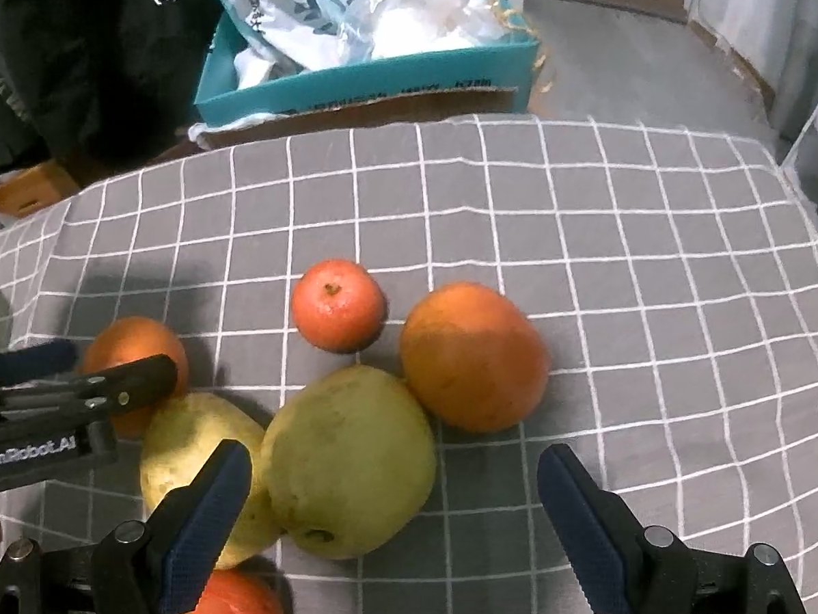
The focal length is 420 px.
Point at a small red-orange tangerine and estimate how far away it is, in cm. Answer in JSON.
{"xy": [339, 305], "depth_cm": 18.7}
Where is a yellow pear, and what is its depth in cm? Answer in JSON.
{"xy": [191, 449], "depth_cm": 14.6}
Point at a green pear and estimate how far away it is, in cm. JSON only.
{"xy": [348, 455], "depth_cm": 13.7}
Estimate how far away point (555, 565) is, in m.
0.164
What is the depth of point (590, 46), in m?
0.898
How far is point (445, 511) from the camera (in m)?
0.182
